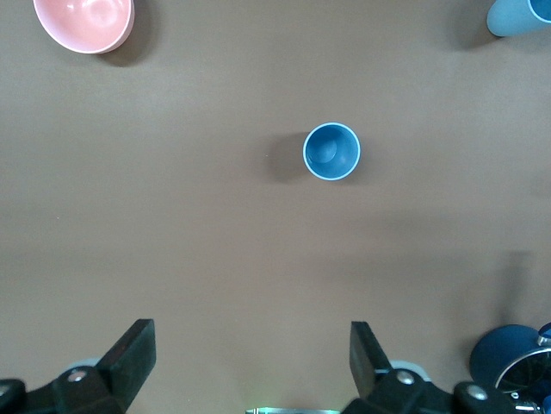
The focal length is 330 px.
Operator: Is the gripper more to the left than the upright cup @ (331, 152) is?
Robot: Yep
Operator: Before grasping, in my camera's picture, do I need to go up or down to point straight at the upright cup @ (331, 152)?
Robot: Up
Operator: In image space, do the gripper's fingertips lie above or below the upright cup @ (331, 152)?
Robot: Below
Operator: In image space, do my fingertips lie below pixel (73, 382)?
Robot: Nope
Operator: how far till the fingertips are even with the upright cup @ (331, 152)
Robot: 405 millimeters
